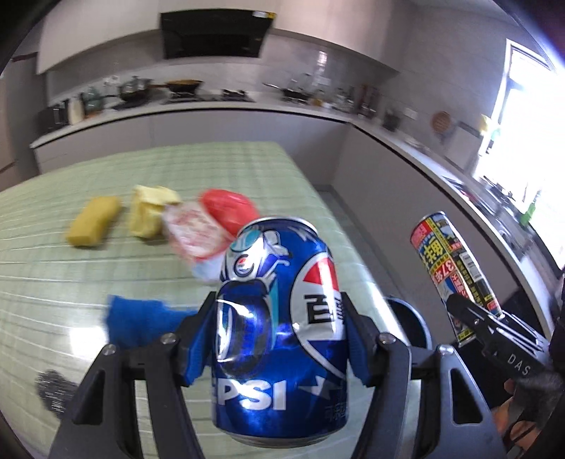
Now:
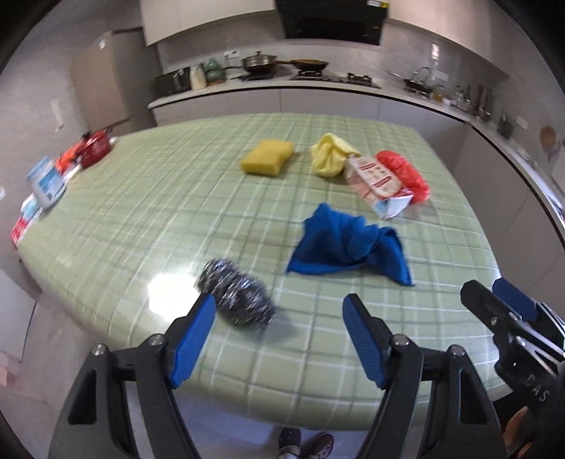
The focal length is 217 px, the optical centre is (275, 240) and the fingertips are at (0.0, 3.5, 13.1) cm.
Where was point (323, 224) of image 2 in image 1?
[118, 323]
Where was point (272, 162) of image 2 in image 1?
[88, 232]
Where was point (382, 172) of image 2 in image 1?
[203, 222]
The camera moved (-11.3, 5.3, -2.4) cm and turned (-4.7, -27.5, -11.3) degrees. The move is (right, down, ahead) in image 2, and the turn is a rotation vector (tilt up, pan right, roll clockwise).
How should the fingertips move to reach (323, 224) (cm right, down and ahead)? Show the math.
In image 1: (118, 323)
Lens distortion: too large to triangulate
Depth by eye ≈ 21.3 cm
Right of the camera ≈ 4.9 cm
Down from the camera ≈ -1.6 cm
From the fingertips = (right, down, depth) − fingertips = (4.9, -1.6, 21.3) − (0.0, 3.5, 13.1) = (4.9, -5.1, 8.2) cm
Is that point where the fingertips would close? no
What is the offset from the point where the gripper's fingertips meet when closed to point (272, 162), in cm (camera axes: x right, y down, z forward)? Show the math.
In image 1: (88, 232)
Lens distortion: too large to triangulate
Depth by eye ≈ 32.9 cm
Right of the camera ≈ -0.5 cm
Down from the camera ≈ -12.4 cm
From the fingertips = (right, down, depth) − fingertips = (-0.5, -12.4, 32.9) − (0.0, 3.5, 13.1) = (-0.5, -15.9, 19.8) cm
Is that point where the fingertips would close? no
